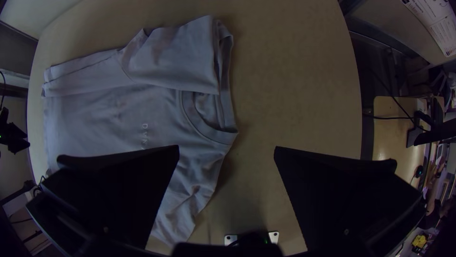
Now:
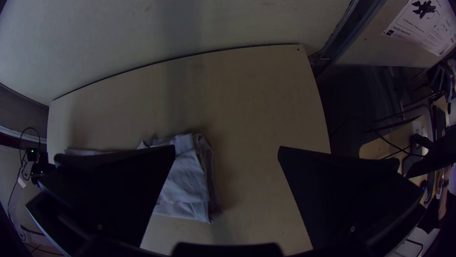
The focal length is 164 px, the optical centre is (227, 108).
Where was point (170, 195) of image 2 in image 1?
[166, 98]
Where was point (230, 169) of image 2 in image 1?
[253, 65]
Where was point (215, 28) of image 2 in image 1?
out of view
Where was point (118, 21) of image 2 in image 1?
out of view
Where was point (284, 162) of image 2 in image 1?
on the gripper
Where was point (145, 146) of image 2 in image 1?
[146, 35]
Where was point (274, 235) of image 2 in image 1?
hidden
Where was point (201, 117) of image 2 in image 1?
[222, 9]
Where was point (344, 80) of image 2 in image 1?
[355, 39]
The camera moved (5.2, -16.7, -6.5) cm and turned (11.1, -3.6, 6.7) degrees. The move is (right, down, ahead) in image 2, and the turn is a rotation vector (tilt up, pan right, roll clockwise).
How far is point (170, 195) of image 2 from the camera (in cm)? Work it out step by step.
Same point in image 1: (166, 98)
Lens distortion: too large to triangulate
Depth ≈ 34.4 cm
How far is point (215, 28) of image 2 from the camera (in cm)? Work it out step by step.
Same point in image 1: out of view, so can't triangulate
Depth ≈ 36.9 cm
